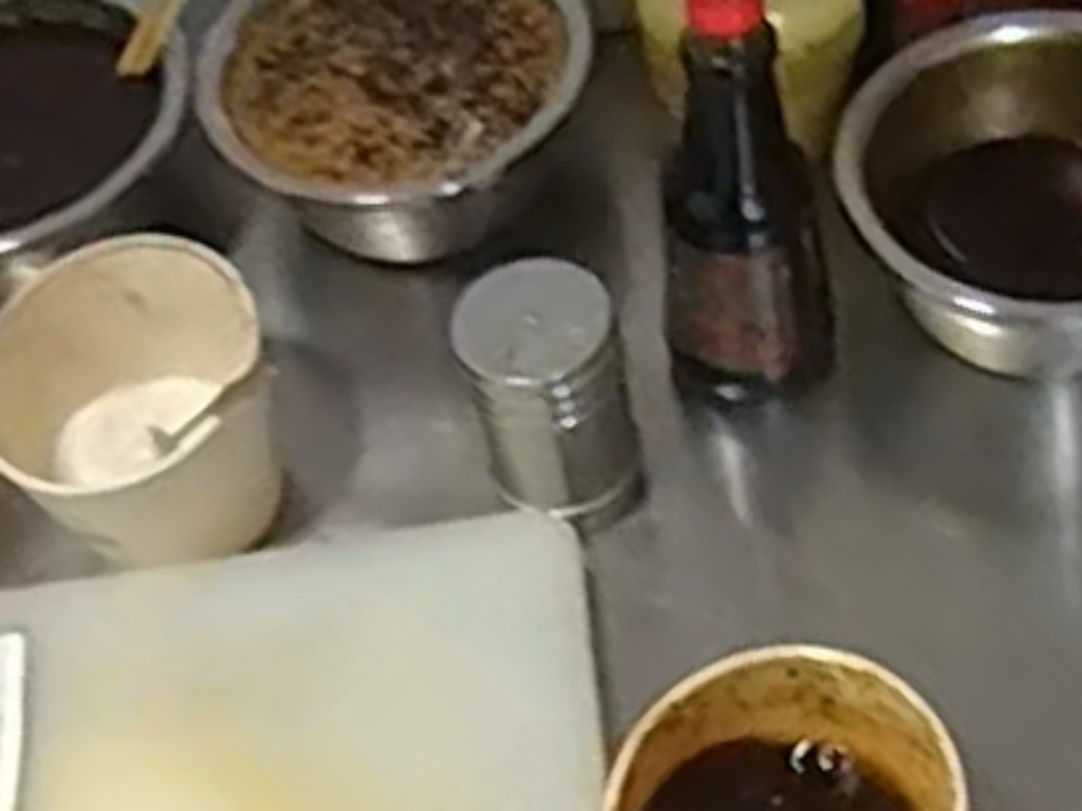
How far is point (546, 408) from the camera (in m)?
0.68
